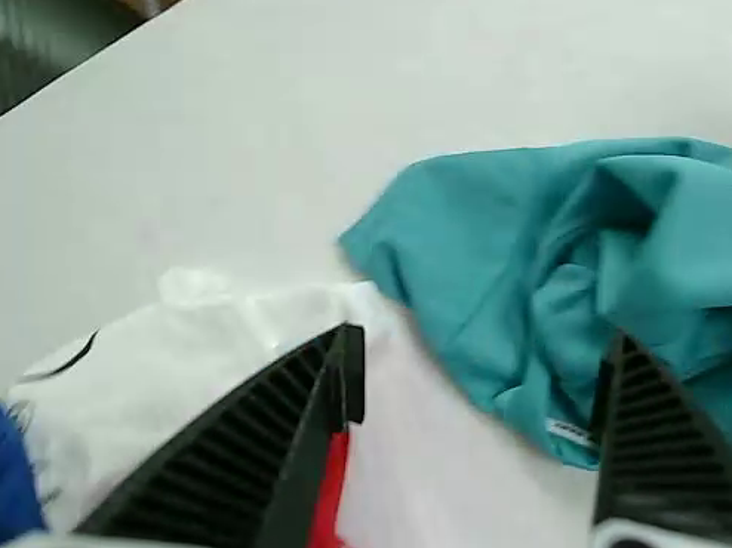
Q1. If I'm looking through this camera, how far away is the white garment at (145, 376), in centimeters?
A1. 36.9

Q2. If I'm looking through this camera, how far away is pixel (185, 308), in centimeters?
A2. 39.8

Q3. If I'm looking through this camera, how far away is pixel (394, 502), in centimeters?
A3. 33.0

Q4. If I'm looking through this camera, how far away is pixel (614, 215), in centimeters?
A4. 30.4

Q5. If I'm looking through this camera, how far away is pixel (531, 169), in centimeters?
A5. 33.5

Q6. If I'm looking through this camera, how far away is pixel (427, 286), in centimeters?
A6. 34.4

